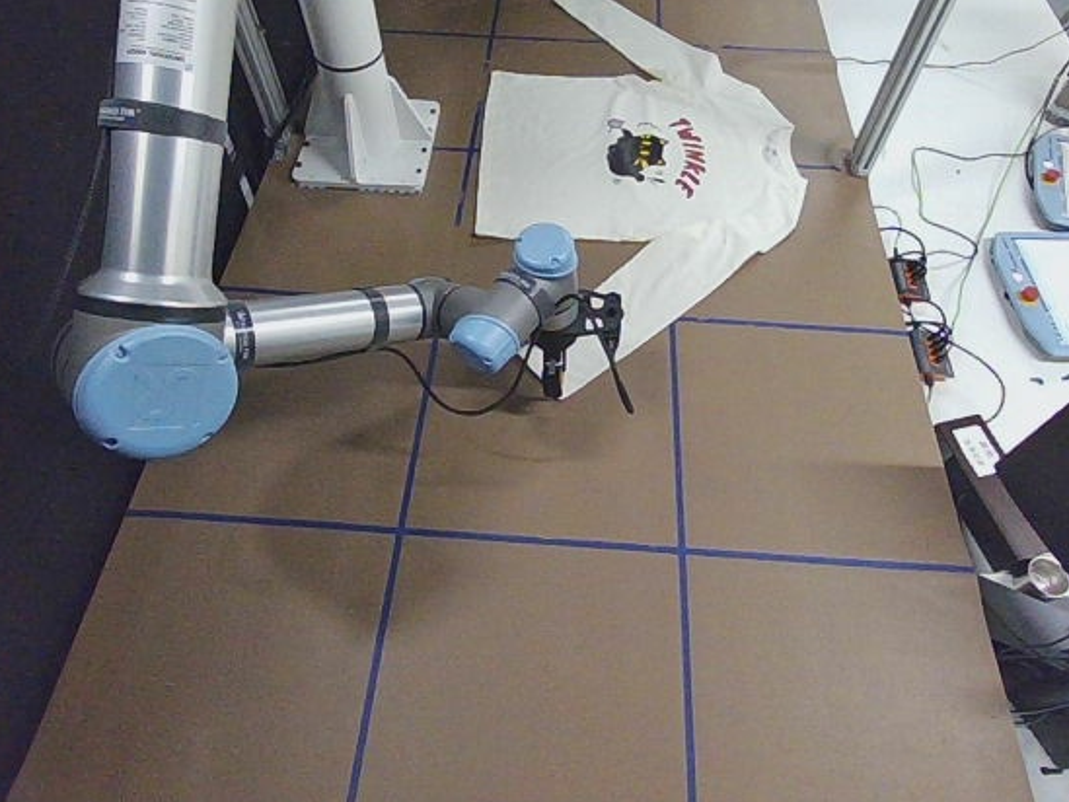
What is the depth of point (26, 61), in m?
0.835
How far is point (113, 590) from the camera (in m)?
0.973
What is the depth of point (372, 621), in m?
0.951
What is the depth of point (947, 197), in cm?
155.6
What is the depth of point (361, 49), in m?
1.252
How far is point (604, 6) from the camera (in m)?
1.776
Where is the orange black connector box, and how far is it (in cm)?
(908, 273), 138.2 cm
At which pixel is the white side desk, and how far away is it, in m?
(947, 160), 1.620 m
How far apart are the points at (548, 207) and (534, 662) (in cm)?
80.7
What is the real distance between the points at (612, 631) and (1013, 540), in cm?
61.5
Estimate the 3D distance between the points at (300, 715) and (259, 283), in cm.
70.9
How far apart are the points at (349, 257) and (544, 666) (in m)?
0.770
